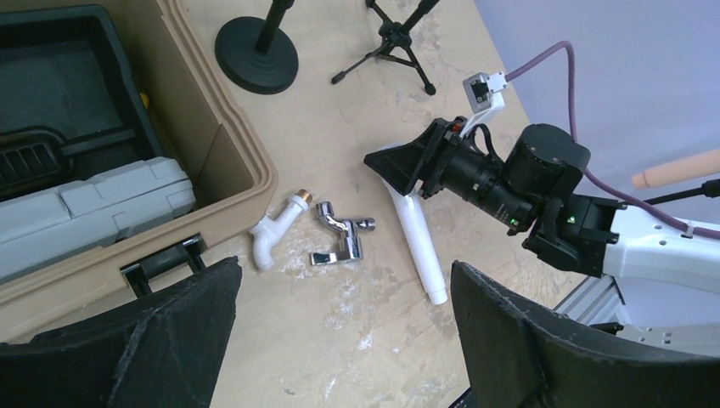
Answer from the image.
Checking the surface at (x=85, y=352) against the surface at (x=165, y=253), the one with less depth is the surface at (x=85, y=352).
The distance between the lens and the surface at (x=263, y=282) is 42.4 cm.
Along the camera's viewing axis, the surface at (x=651, y=132) is 64.7 cm out.
From the viewpoint of this photo, the surface at (x=536, y=84) is 77.4 cm away.
From the look of it, the surface at (x=550, y=160) is 34.0 cm from the camera.
